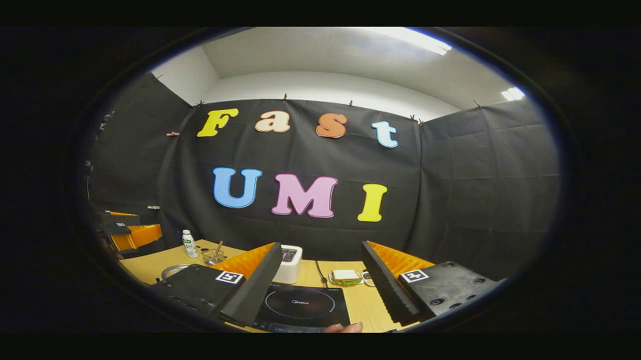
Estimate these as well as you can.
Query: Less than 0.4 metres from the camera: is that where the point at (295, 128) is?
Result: no
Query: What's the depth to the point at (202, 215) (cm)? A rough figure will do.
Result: Roughly 78 centimetres.
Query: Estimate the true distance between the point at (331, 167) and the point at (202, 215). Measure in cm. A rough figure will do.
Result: Roughly 94 centimetres.
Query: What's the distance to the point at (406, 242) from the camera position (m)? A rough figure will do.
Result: About 0.85 metres.
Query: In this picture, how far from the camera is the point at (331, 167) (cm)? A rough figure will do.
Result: That's 81 centimetres.
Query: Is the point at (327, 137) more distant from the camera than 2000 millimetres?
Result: no
